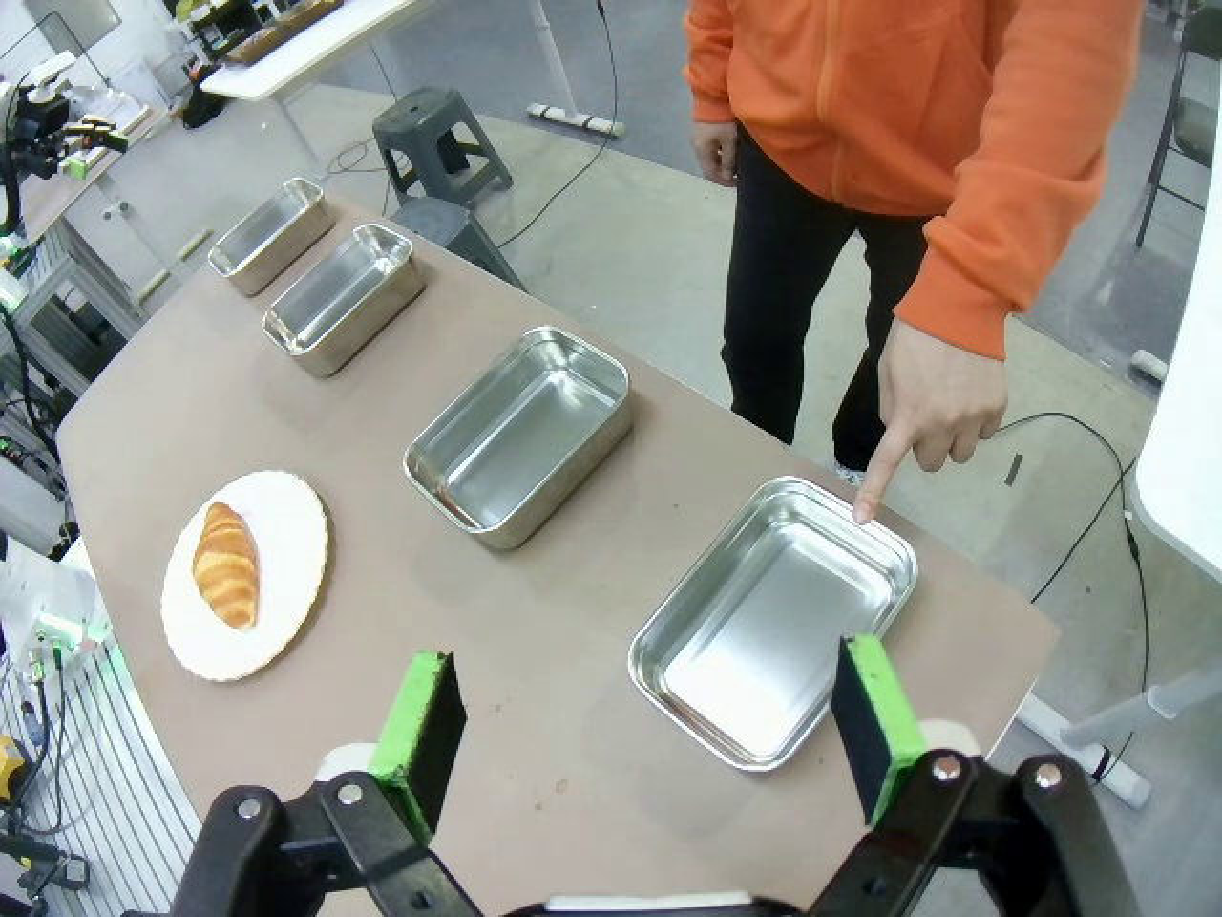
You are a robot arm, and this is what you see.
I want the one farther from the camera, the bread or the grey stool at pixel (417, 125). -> the grey stool
